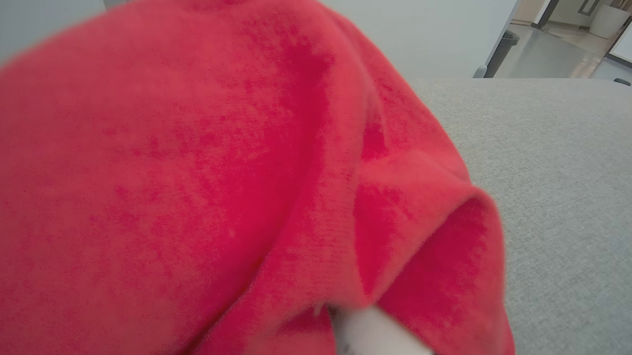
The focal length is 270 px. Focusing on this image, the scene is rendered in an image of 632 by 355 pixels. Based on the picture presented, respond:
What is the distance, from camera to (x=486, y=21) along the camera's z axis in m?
0.734

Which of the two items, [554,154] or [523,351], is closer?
[523,351]

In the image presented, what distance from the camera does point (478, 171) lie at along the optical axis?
0.210 metres

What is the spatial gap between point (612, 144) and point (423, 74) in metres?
0.586

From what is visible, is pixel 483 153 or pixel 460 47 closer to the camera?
pixel 483 153

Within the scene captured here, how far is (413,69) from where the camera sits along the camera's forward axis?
2.523ft

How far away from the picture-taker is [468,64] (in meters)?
0.826

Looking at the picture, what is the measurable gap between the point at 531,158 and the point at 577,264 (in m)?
0.110

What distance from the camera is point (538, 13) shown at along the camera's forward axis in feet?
8.469

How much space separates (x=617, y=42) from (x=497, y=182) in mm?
3547

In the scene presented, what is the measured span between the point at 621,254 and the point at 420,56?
0.708m

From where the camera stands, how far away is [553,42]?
2.393 meters

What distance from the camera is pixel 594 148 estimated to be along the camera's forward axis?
0.265 meters

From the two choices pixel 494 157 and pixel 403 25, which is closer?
pixel 494 157

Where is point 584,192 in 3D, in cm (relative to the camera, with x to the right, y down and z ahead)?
(22.7, 1.3, 21.1)

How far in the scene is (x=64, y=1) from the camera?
416 mm

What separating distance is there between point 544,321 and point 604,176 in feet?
0.638

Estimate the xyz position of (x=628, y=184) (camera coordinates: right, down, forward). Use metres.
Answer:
(0.292, 0.007, 0.226)

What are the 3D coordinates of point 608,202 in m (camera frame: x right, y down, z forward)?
(0.244, 0.021, 0.205)

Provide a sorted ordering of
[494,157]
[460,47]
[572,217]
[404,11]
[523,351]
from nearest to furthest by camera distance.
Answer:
[523,351], [572,217], [494,157], [404,11], [460,47]

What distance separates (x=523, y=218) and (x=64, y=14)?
0.682 m

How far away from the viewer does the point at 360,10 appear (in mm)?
601

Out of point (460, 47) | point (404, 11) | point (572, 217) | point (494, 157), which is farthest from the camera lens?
point (460, 47)
